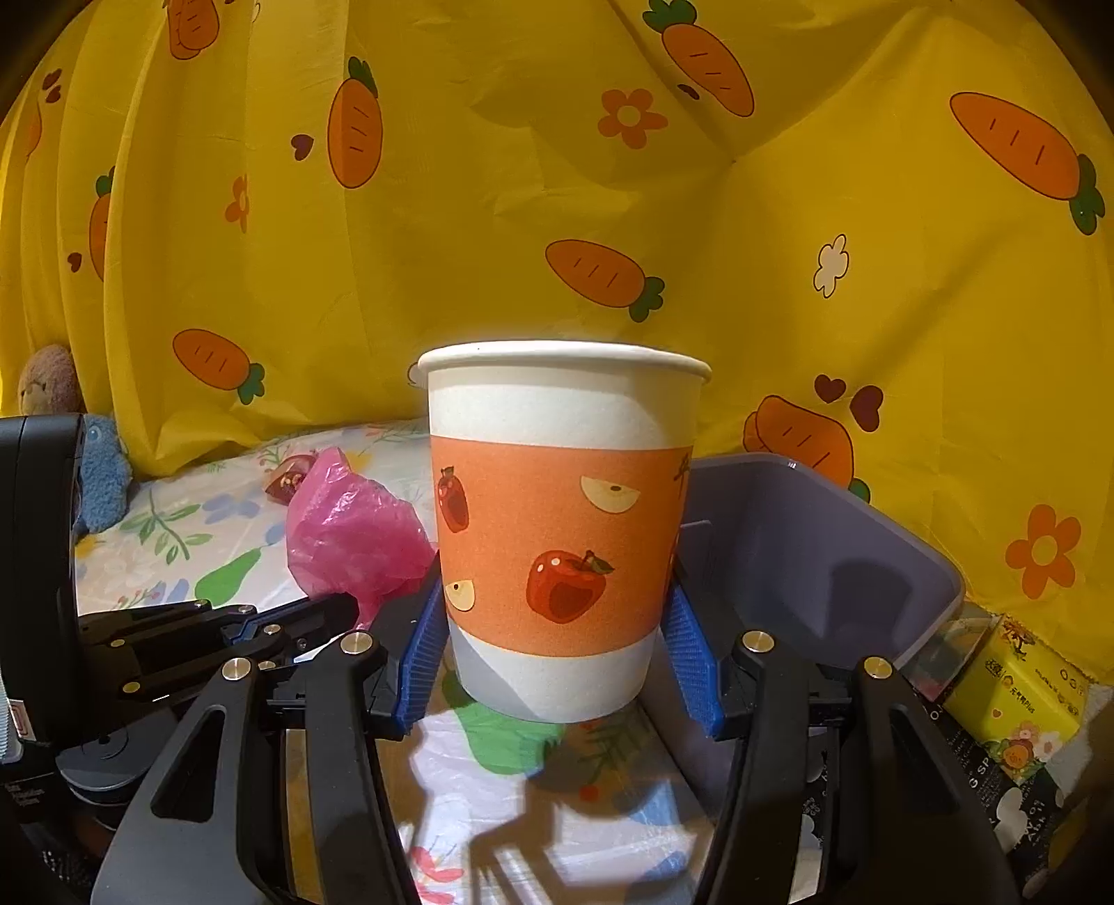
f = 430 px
Query: From the camera, how far is the yellow carrot-print curtain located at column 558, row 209? Use a full sentence.
Result: The photo places the yellow carrot-print curtain at a depth of 48 cm.
Query: Judging by the image, how wide do you think the upright paper cup is? Use a full sentence.
Result: The width across the upright paper cup works out to 5 cm.
Query: Estimate the distance between the camera and the upright paper cup. Use a full sentence.
Result: The upright paper cup is at a depth of 8 cm.
Query: Which is the far one, the bag or the grey plastic bin? Use a full sentence.
Result: Given the bag and the grey plastic bin, the farther one from the lens is the grey plastic bin.
